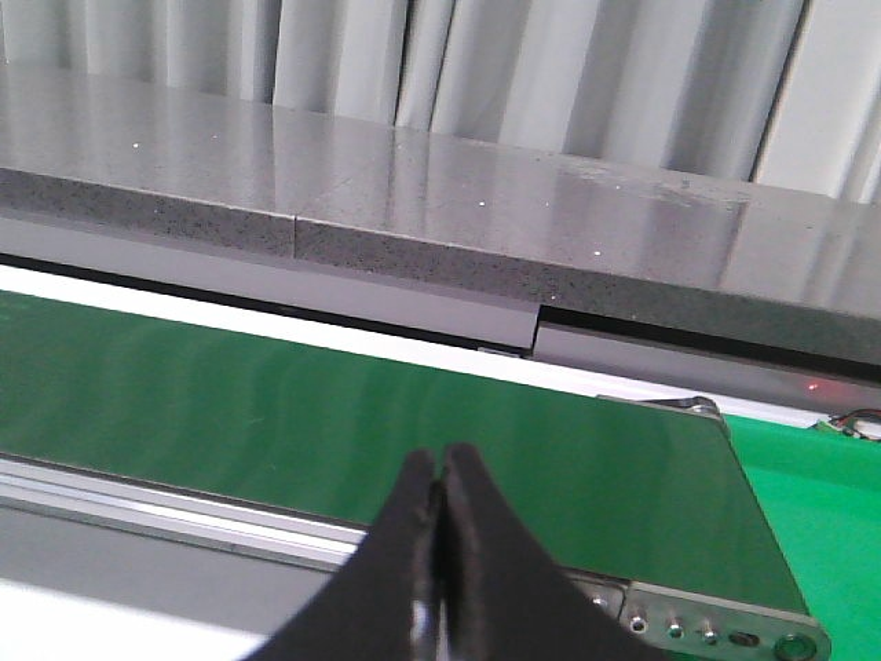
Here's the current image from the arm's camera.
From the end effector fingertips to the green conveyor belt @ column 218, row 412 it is 258mm.
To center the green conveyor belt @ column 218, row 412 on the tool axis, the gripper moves 116mm to the left and 98mm down.
